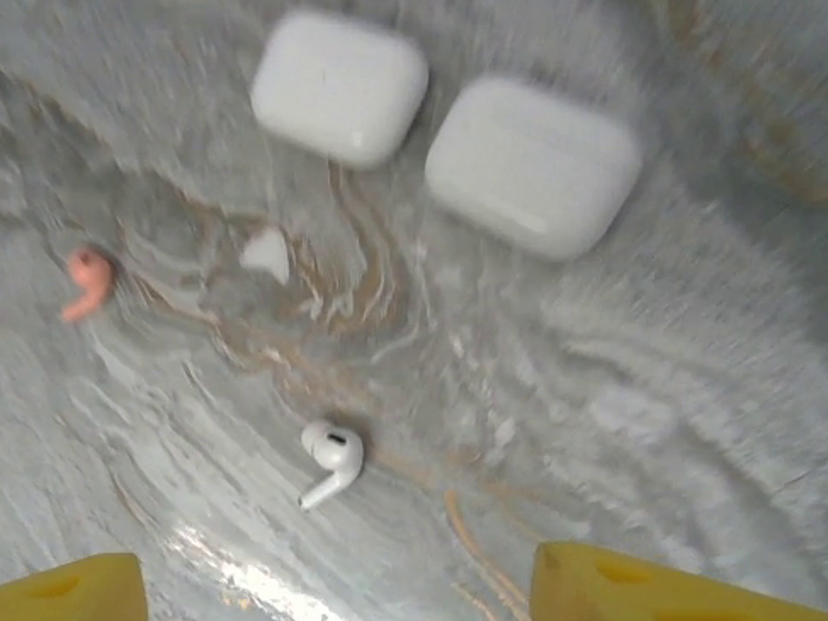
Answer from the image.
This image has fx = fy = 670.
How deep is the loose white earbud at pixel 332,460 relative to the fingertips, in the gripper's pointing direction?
Around 109 mm to go.
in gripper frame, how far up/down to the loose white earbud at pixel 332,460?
Move 60 mm down.
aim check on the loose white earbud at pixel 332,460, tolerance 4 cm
no
